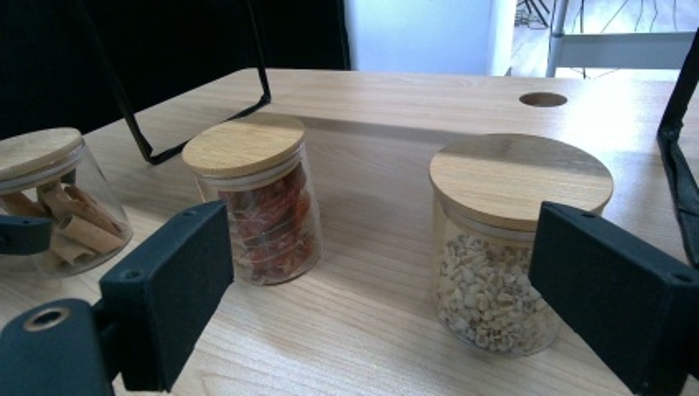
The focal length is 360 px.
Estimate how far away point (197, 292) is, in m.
0.08
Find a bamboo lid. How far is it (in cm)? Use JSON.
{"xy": [30, 150], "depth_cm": 22.2}
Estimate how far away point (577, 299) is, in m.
0.08
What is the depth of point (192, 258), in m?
0.08
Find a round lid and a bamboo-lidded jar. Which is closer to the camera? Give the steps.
Round lid: at (497, 172), depth ≈ 14.5 cm
Bamboo-lidded jar: at (55, 187), depth ≈ 21.9 cm
Depths: 14.5 < 21.9
Answer: round lid
